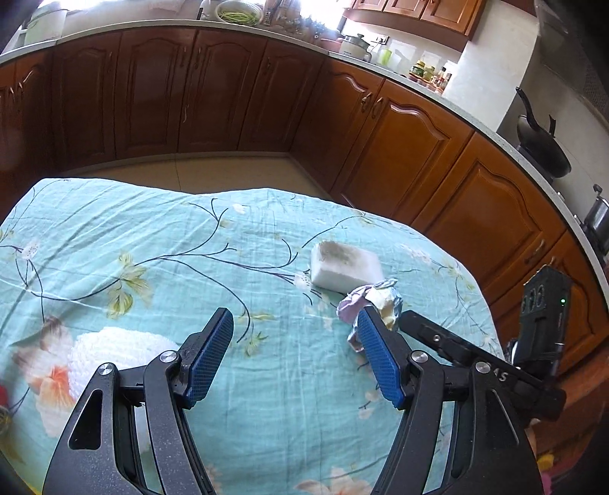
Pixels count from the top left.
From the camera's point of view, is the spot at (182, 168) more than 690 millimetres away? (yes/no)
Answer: yes
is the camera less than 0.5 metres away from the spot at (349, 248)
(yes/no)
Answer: yes
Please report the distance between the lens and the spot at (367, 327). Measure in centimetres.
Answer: Roughly 10.3 centimetres from the viewpoint.
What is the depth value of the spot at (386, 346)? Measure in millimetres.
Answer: Its depth is about 83 millimetres.
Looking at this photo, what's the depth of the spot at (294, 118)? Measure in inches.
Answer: I'd estimate 49.4 inches.
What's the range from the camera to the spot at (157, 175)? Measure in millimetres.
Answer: 1019 millimetres.
